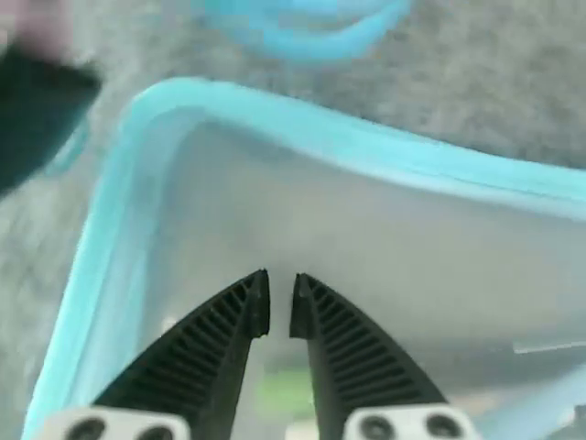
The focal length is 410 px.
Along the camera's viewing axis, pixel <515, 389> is 13.5 cm out.
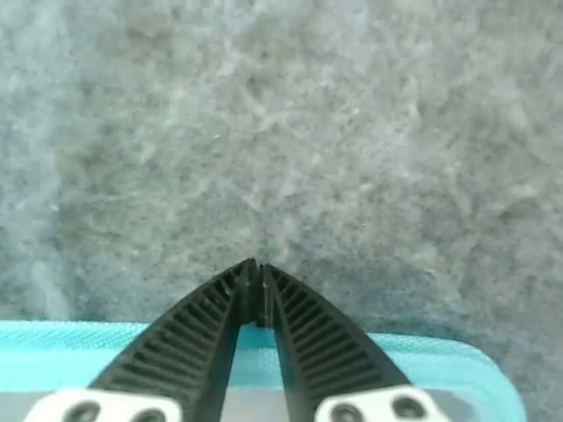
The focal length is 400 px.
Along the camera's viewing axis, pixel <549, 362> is 12.7 cm out.
